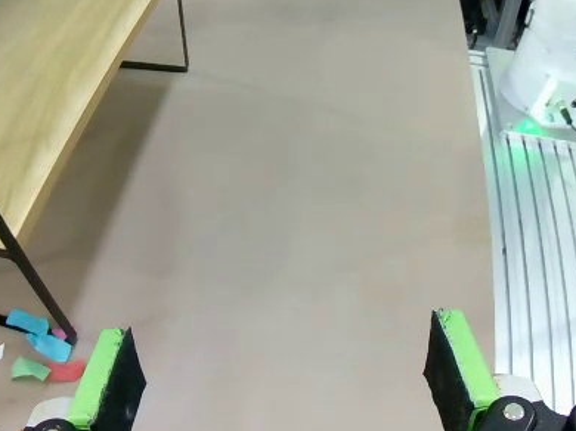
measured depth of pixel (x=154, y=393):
0.444 m
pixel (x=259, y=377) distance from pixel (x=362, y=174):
0.260 m
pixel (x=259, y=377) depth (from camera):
0.461 m
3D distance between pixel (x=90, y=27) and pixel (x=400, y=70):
0.425 m
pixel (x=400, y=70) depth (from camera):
0.721 m
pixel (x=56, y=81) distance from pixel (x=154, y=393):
0.291 m
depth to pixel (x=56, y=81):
0.441 m
